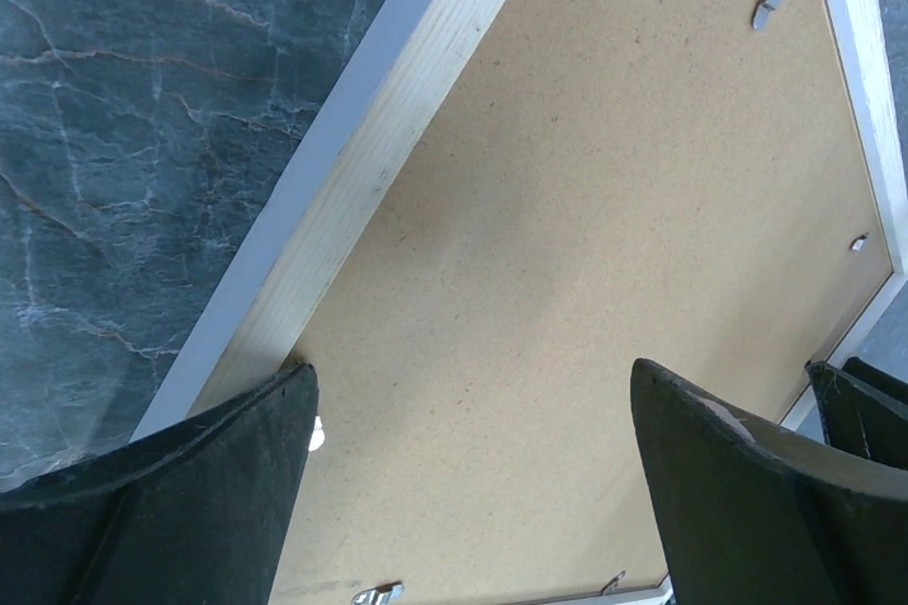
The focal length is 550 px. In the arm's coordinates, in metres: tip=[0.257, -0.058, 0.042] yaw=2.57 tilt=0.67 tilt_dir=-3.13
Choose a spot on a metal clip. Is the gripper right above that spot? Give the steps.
Metal clip: pixel (761, 22)
Going straight down, the gripper lands at: (417, 322)
Error right in the picture ≈ 0.141 m
Error up in the picture ≈ 0.078 m
Picture right, in the arm's axes = (cos(yaw), sin(yaw)) = (cos(2.57), sin(2.57)) = (-0.841, 0.541)
Picture up, in the arm's axes = (-sin(yaw), cos(yaw)) = (-0.541, -0.841)
Move = error right × picture right + error up × picture up = 0.141 × (-0.841, 0.541) + 0.078 × (-0.541, -0.841) = (-0.161, 0.011) m
Goal = tip + move = (0.257, -0.058) + (-0.161, 0.011) = (0.096, -0.047) m
Length of the move = √((-0.161)² + 0.011²) = 0.161 m
Lined up (within 0.02 m)? 0.161 ≥ 0.02, so no
